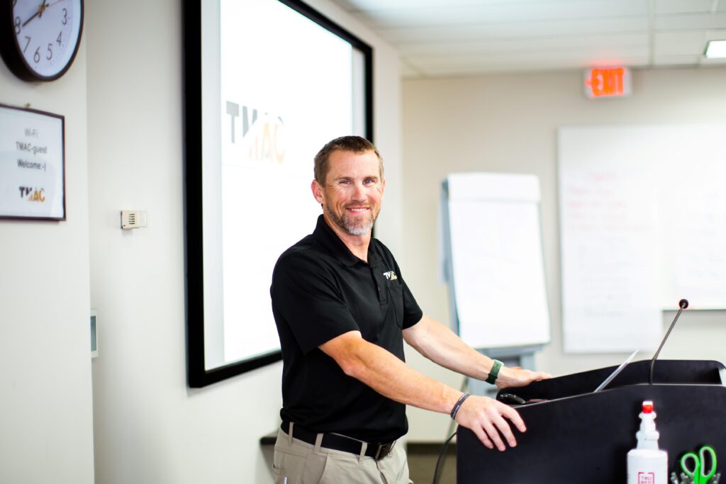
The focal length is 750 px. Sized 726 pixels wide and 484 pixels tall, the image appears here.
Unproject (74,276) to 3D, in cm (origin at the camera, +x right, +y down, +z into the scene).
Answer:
(-60, 7, 155)

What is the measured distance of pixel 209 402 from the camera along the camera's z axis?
2.36 m

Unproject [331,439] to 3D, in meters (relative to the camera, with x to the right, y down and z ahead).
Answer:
(-0.07, 0.46, 1.75)

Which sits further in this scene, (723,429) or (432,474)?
(432,474)

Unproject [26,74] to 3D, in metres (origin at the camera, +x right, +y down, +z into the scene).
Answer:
(-0.64, -0.32, 1.42)

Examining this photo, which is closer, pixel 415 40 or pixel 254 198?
pixel 254 198

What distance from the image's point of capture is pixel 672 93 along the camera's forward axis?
4855 mm

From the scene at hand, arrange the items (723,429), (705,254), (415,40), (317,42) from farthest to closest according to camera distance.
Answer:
(705,254) → (415,40) → (317,42) → (723,429)

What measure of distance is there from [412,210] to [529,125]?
3.18 feet

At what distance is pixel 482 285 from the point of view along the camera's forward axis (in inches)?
164

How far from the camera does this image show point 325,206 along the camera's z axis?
6.16 feet

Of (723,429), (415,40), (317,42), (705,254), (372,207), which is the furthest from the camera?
(705,254)

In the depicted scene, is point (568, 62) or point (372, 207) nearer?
point (372, 207)

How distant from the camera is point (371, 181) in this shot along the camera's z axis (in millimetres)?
1861

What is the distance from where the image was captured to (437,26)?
12.3 feet

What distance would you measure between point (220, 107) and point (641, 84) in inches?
136

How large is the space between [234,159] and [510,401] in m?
1.31

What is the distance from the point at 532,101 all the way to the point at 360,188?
3442 millimetres

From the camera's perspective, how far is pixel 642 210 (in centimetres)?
486

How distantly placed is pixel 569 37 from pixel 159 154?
2666mm

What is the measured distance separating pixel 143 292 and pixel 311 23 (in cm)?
155

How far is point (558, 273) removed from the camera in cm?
497

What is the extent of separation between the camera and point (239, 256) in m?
2.53
